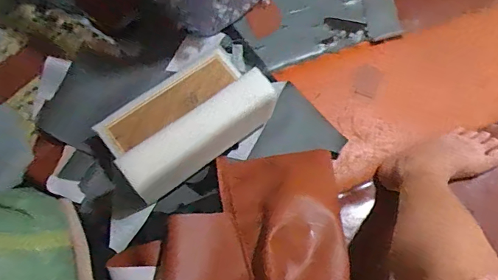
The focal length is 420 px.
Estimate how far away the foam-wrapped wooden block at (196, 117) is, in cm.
78.8
